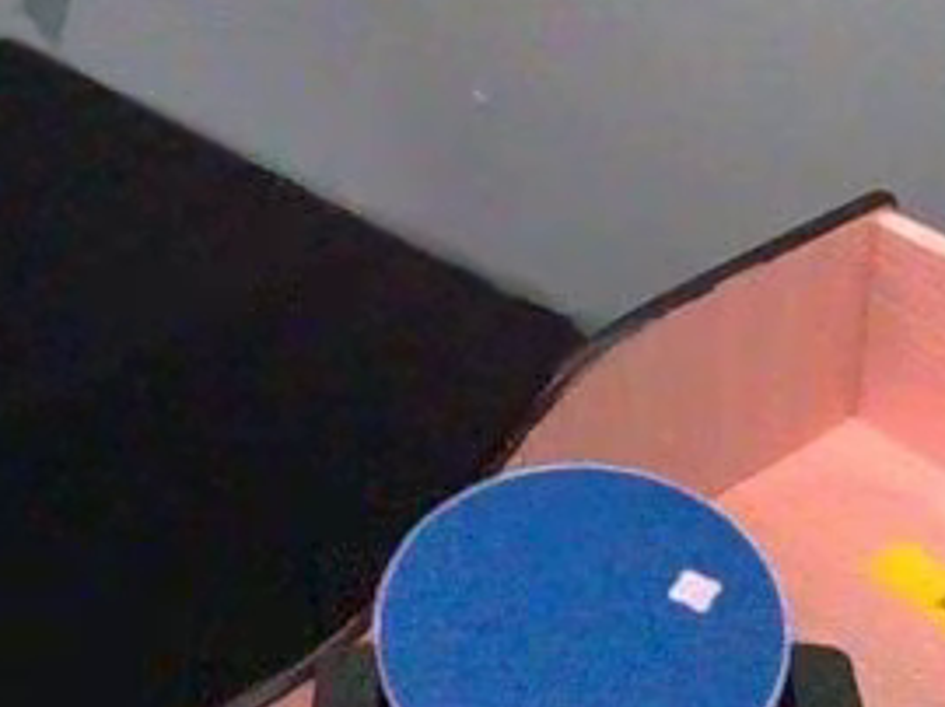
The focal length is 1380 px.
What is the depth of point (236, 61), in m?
0.611
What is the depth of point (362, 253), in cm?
55.2
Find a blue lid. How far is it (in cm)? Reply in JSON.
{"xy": [579, 628], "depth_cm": 15.4}
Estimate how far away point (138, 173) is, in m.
0.623
